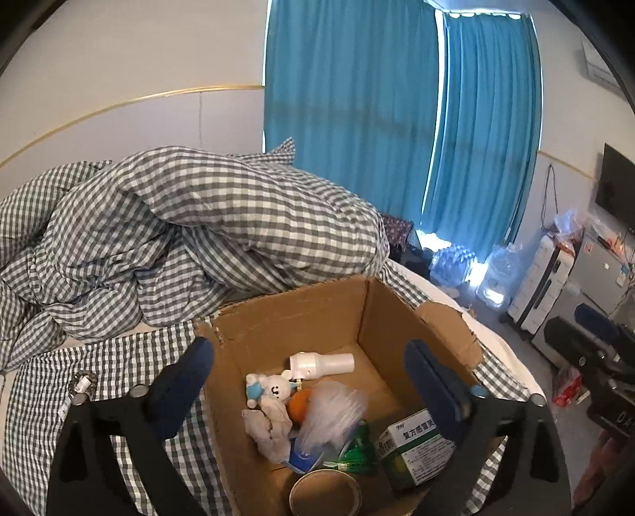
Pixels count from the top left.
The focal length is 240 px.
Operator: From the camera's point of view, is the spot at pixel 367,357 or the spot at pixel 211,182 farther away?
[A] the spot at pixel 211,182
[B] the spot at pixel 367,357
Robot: B
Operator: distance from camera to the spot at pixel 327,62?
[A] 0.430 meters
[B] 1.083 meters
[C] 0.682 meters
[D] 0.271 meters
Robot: B
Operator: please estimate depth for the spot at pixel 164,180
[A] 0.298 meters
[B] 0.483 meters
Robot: A
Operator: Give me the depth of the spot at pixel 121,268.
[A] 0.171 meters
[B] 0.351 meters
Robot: B
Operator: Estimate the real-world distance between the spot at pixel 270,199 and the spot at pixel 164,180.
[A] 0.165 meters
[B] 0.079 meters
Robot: A
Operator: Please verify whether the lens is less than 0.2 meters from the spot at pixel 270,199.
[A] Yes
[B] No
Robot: B
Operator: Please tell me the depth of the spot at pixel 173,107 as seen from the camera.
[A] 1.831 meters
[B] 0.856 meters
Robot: B
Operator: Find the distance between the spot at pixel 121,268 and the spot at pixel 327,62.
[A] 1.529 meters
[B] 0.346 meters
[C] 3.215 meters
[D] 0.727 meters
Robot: A
